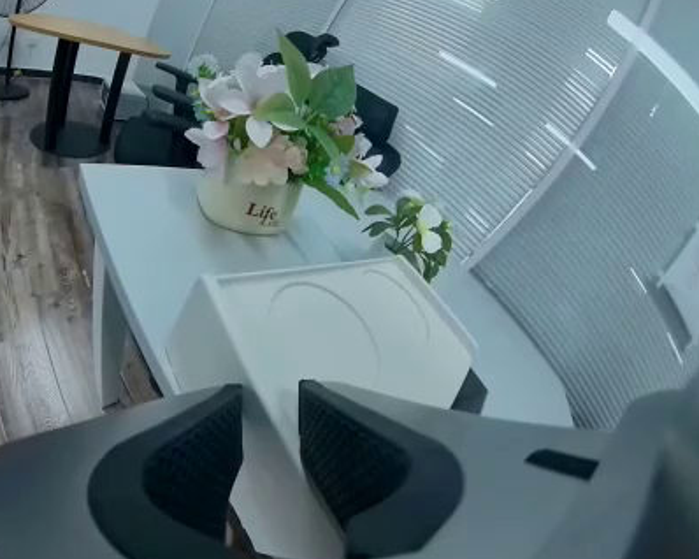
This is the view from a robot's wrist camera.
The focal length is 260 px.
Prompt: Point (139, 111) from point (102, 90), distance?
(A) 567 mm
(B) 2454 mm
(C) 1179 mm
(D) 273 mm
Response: A

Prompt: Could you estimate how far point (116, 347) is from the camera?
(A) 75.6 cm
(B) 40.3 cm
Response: B

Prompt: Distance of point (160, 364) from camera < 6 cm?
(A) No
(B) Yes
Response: A

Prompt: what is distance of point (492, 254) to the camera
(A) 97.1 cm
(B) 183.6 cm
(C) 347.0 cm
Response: A

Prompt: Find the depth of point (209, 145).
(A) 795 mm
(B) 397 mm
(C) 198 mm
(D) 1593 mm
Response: C

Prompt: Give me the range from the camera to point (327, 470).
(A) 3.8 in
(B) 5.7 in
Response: A

